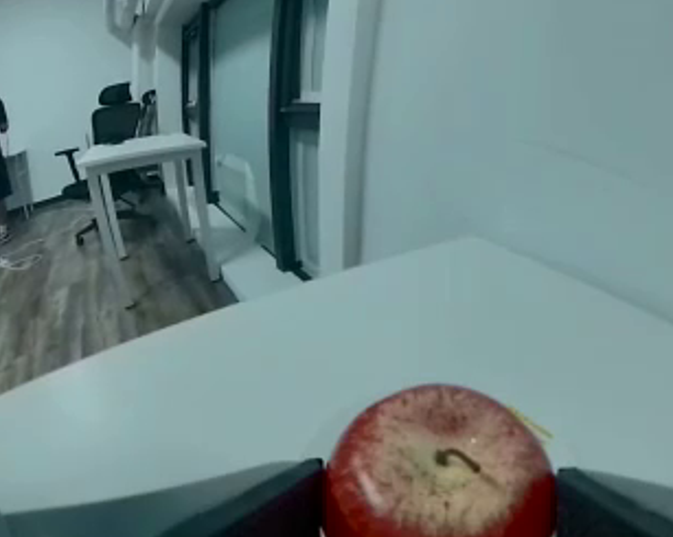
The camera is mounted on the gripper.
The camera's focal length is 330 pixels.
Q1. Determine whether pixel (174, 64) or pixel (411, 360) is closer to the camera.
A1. pixel (411, 360)

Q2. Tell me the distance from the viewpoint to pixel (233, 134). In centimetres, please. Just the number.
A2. 234.3

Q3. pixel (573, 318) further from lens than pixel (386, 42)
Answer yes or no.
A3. no

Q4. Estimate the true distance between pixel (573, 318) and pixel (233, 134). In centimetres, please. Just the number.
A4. 249.6

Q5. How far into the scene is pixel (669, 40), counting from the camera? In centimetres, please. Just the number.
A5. 19.6

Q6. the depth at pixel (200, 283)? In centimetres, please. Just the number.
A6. 190.2

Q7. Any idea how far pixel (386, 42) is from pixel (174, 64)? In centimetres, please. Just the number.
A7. 372.9

